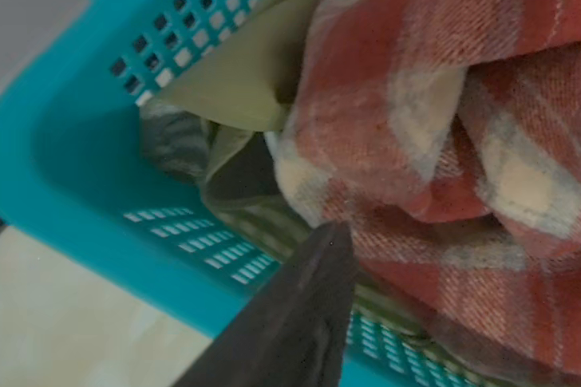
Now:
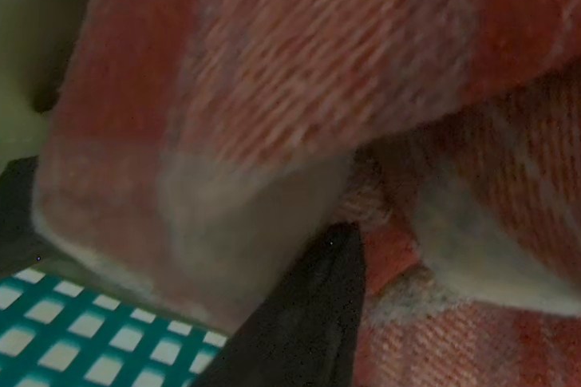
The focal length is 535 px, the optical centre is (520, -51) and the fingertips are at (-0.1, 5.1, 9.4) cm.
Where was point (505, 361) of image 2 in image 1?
[523, 312]
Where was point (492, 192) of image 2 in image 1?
[523, 116]
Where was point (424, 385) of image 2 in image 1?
[471, 314]
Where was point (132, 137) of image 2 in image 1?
[368, 76]
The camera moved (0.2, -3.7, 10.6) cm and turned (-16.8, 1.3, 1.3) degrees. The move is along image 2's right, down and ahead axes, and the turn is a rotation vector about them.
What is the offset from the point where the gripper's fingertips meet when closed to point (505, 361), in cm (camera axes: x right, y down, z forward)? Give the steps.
Match in image 1: (523, 312)
Lens distortion: small
Without the rotation = (523, 312) rotated by (16.8, -1.3, -1.3) degrees = (517, 116)
Disparity in y = 116 − 361 = -245 px
Pixels from centre = 116 − (-51) = 167 px
Depth = (focal length × move down − pixels from centre × move ahead) / disparity = (535 × (-3.7) − 167 × 10.6) / (-245) = (-1979.5 − 1770.2) / (-245) = -3749.7 / (-245) = 15.3 cm
Right of the camera ≈ -0.4 cm
Down from the camera ≈ 11.1 cm
Offset = (right, down, depth) − fingertips = (-0.4, 11.1, 15.3) − (-0.1, 5.1, 9.4) = (-0.3, 6.0, 5.9) cm
Between the fingers? no
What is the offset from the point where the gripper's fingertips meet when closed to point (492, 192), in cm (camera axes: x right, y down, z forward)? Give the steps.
Match in image 1: (523, 116)
Lens distortion: small
Without the rotation = (523, 116) rotated by (16.8, -1.3, -1.3) degrees = (513, -46)
Disparity in y = -46 − 192 = -238 px
Pixels from centre = -46 − (-51) = 5 px
Depth = (focal length × move down − pixels from centre × move ahead) / disparity = (535 × (-3.7) − 5 × 10.6) / (-238) = (-1979.5 − 53) / (-238) = -2032.5 / (-238) = 8.5 cm
Right of the camera ≈ -0.4 cm
Down from the camera ≈ 3.6 cm
Offset = (right, down, depth) − fingertips = (-0.4, 3.6, 8.5) − (-0.1, 5.1, 9.4) = (-0.3, -1.5, -0.9) cm
Between the fingers? maybe
